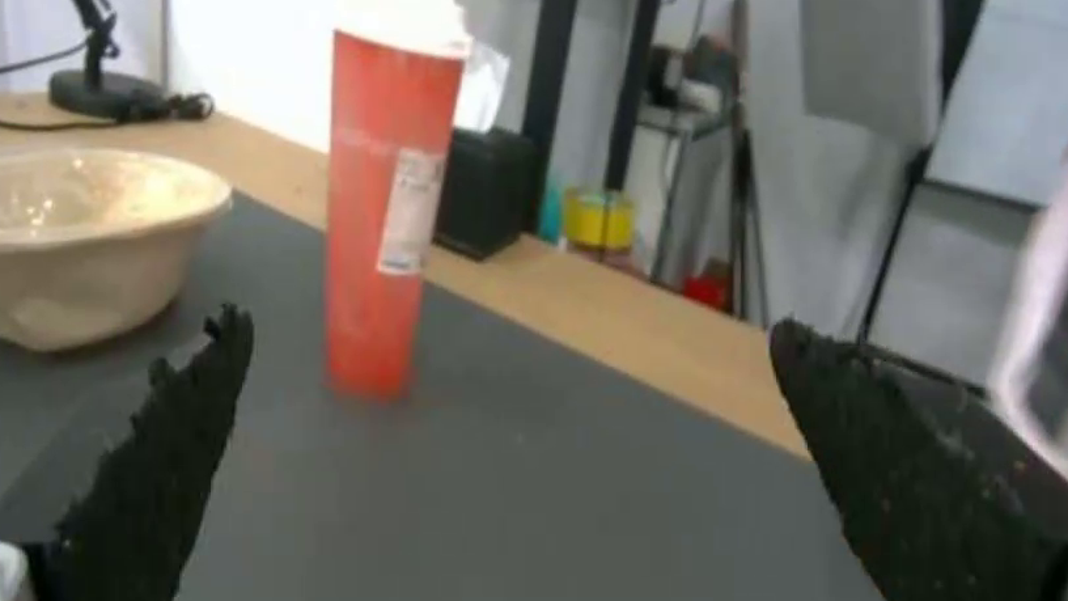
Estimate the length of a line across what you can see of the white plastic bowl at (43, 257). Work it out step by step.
True span ~ 13.0 cm
Edges: (43, 149), (43, 350)
Span in pixels = 350 - 149 = 201 px
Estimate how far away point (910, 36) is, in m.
1.33
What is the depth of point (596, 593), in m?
0.32
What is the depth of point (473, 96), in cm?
68.4
